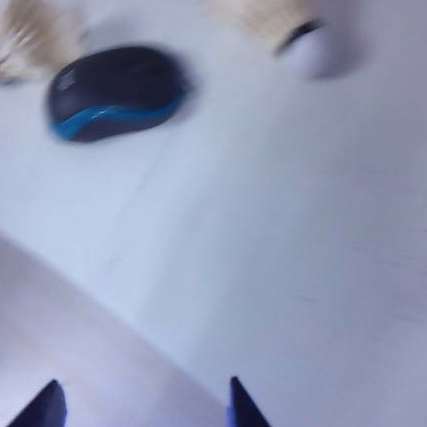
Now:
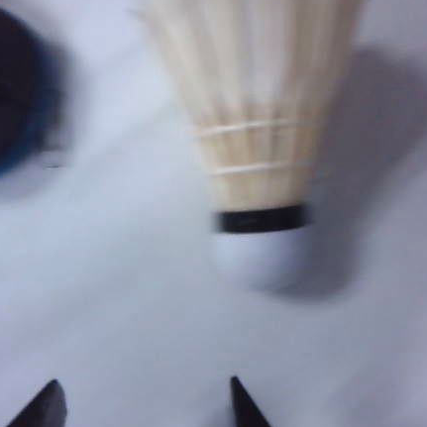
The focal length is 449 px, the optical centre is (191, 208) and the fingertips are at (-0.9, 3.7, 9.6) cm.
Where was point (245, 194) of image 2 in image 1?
[280, 30]
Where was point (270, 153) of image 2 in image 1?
[280, 7]
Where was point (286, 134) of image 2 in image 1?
out of view
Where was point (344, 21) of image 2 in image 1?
out of view
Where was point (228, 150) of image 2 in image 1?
[260, 17]
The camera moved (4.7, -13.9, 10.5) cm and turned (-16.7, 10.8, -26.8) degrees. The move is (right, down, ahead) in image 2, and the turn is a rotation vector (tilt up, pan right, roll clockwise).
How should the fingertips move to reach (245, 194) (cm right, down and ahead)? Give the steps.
Same point in image 1: (280, 30)
Lens distortion: small
Corrected for the turn = (280, 30) rotated by (16.7, -10.8, 26.8) degrees = (315, -79)
Parallax in y = -79 − 194 = -273 px
Pixels from centre = -79 − 208 = -287 px
Depth = (focal length × move down − pixels from centre × move ahead) / parallax = (449 × (-13.9) − (-287) × 10.5) / (-273) = (-6241.1 − (-3013.5)) / (-273) = -3227.6 / (-273) = 11.8 cm
Right of the camera = (x − centre x) × depth / focal length = (245 − 191) × 11.8 / 449 = 1.4 cm
Down from the camera = (y − centre y) × depth / focal length = (194 − 208) × 11.8 / 449 = -0.4 cm
Offset = (right, down, depth) − fingertips = (1.4, -0.4, 11.8) − (-0.9, 3.7, 9.6) = (2.3, -4.1, 2.2) cm
Between the fingers? no
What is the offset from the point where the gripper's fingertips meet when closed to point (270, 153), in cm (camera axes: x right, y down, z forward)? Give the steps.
Same point in image 1: (280, 7)
Lens distortion: small
Corrected for the turn = (280, 7) rotated by (16.7, -10.8, 26.8) degrees = (329, -105)
Parallax in y = -105 − 153 = -258 px
Pixels from centre = -105 − 208 = -313 px
Depth = (focal length × move down − pixels from centre × move ahead) / parallax = (449 × (-13.9) − (-313) × 10.5) / (-258) = (-6241.1 − (-3286.5)) / (-258) = -2954.6 / (-258) = 11.5 cm
Right of the camera = (x − centre x) × depth / focal length = (270 − 191) × 11.5 / 449 = 2.0 cm
Down from the camera = (y − centre y) × depth / focal length = (153 − 208) × 11.5 / 449 = -1.4 cm
Offset = (right, down, depth) − fingertips = (2.0, -1.4, 11.5) − (-0.9, 3.7, 9.6) = (2.9, -5.1, 1.9) cm
Between the fingers? no
